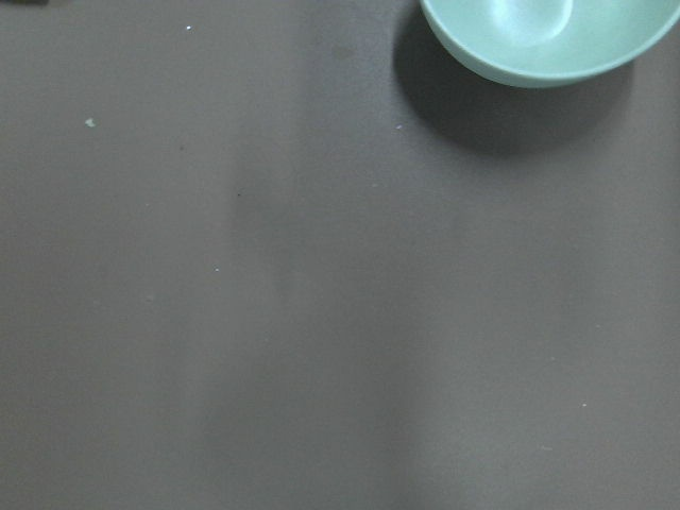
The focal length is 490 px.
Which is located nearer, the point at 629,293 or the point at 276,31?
the point at 629,293

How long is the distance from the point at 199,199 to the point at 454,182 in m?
0.15

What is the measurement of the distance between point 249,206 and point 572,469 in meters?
0.24

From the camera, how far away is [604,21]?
0.28 meters

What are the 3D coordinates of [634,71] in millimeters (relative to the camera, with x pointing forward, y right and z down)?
(285, 172, -106)

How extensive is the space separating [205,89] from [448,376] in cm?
22.8

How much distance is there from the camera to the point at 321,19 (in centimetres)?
30.1

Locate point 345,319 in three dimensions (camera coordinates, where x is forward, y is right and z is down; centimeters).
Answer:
(29.2, 0.3, 3.9)

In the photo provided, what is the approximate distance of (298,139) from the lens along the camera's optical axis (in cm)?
29.8

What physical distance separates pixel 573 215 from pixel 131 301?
270 mm

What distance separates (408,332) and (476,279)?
0.165ft

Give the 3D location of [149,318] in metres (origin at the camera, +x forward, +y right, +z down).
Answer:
(0.301, -0.117, 0.040)

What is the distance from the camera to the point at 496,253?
0.29m

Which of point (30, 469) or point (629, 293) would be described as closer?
point (629, 293)

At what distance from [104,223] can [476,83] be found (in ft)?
0.80

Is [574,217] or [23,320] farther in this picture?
[23,320]

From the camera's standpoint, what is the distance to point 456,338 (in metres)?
0.29

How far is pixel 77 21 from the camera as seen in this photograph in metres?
0.31

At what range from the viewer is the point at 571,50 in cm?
27.4

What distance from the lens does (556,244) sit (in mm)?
284

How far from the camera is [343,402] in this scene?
29.1cm
